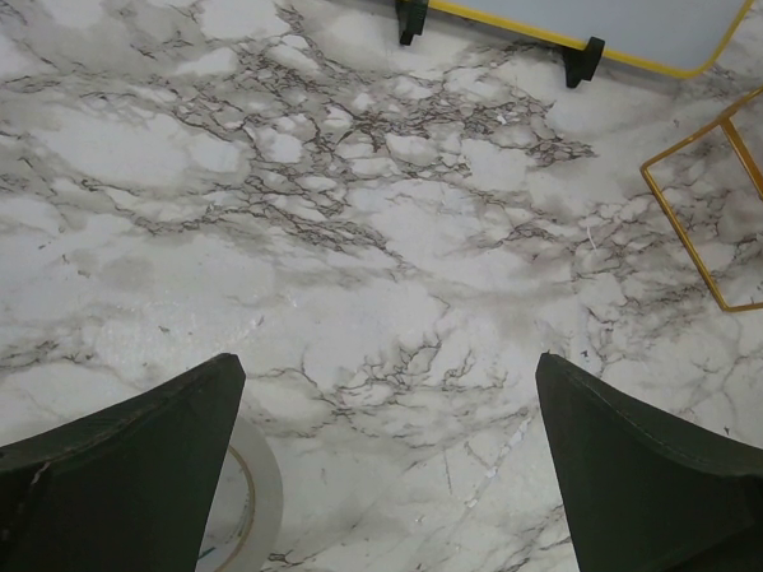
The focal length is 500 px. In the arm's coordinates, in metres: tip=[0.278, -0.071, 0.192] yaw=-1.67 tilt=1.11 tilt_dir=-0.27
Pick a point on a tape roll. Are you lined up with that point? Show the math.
Tape roll: pixel (236, 547)
Spot straight below the gripper: (307, 387)
Gap right in the picture ~ -0.038 m
Gap up in the picture ~ -0.082 m
Picture right, in the arm's axes = (cos(yaw), sin(yaw)) = (cos(-1.67), sin(-1.67)) = (-0.099, -0.995)
Picture up, in the arm's axes = (-sin(yaw), cos(yaw)) = (0.995, -0.099)
Move = gap right * picture right + gap up * picture up = -0.038 * (-0.099, -0.995) + (-0.082) * (0.995, -0.099) = (-0.078, 0.046) m
Target = tip + move = (0.278, -0.071) + (-0.078, 0.046) = (0.200, -0.025) m
Distance to move = sqrt((-0.078)**2 + 0.046**2) = 0.091 m
Lined up (within 0.02 m)? 0.091 >= 0.02, so no
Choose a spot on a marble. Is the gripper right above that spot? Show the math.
Marble: pixel (275, 186)
Spot straight below the gripper: (307, 387)
Gap right in the picture ~ -0.028 m
Gap up in the picture ~ 0.131 m
Picture right, in the arm's axes = (cos(yaw), sin(yaw)) = (cos(-1.67), sin(-1.67)) = (-0.099, -0.995)
Picture up, in the arm's axes = (-sin(yaw), cos(yaw)) = (0.995, -0.099)
Move = gap right * picture right + gap up * picture up = -0.028 * (-0.099, -0.995) + 0.131 * (0.995, -0.099) = (0.133, 0.015) m
Target = tip + move = (0.278, -0.071) + (0.133, 0.015) = (0.411, -0.056) m
Distance to move = sqrt(0.133**2 + 0.015**2) = 0.134 m
Lined up (within 0.02 m)? 0.134 >= 0.02, so no
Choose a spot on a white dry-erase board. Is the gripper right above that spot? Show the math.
White dry-erase board: pixel (671, 33)
Spot straight below the gripper: (307, 387)
Gap right in the picture ~ 0.272 m
Gap up in the picture ~ 0.286 m
Picture right, in the arm's axes = (cos(yaw), sin(yaw)) = (cos(-1.67), sin(-1.67)) = (-0.099, -0.995)
Picture up, in the arm's axes = (-sin(yaw), cos(yaw)) = (0.995, -0.099)
Move = gap right * picture right + gap up * picture up = 0.272 * (-0.099, -0.995) + 0.286 * (0.995, -0.099) = (0.258, -0.299) m
Target = tip + move = (0.278, -0.071) + (0.258, -0.299) = (0.536, -0.370) m
Distance to move = sqrt(0.258**2 + (-0.299)**2) = 0.395 m
Lined up (within 0.02 m)? 0.395 >= 0.02, so no
